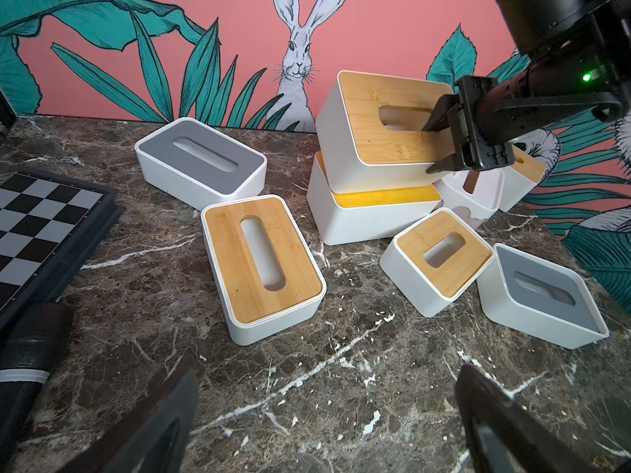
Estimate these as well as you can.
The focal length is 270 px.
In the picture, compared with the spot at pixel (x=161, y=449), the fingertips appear higher.
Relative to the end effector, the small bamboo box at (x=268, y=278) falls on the left.
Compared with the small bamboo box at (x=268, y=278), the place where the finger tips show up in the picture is lower.
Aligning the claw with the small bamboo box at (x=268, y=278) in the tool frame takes 71 mm to the left and 119 mm down.
